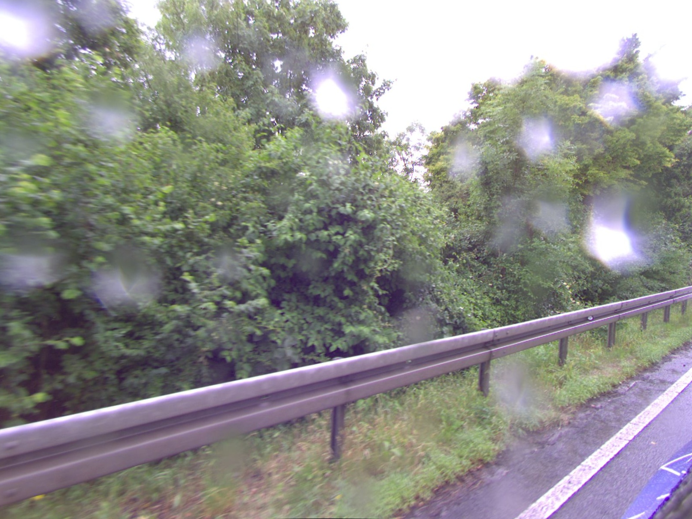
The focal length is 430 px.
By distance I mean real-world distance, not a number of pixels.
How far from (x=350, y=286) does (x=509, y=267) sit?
180 inches

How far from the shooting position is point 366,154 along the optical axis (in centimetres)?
484

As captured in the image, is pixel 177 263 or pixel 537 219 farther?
pixel 537 219

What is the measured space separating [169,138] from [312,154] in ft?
5.28

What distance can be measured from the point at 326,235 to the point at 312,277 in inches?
22.4

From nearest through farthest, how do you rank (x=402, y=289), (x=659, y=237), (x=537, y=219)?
(x=402, y=289)
(x=537, y=219)
(x=659, y=237)

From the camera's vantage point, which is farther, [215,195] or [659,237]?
[659,237]

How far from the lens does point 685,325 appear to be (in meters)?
8.85

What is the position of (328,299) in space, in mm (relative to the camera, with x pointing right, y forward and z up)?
(-198, 4760, -424)

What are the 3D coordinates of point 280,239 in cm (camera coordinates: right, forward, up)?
(-66, 432, 20)

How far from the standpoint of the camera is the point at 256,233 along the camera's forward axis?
459 cm

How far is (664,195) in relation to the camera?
19240 millimetres

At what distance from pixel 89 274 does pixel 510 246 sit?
7.62 meters

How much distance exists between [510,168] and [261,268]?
6.16 m

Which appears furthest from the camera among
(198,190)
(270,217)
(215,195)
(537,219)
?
(537,219)

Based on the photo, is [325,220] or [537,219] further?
[537,219]

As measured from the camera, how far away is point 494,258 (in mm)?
8688

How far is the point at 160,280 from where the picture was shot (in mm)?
4243

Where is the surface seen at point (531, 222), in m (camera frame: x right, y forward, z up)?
(3.66, 8.62, 0.72)

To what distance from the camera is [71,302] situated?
10.6 ft

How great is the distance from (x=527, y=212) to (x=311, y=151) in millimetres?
5908

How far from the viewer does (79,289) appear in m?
2.85

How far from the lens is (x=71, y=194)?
2.89 m
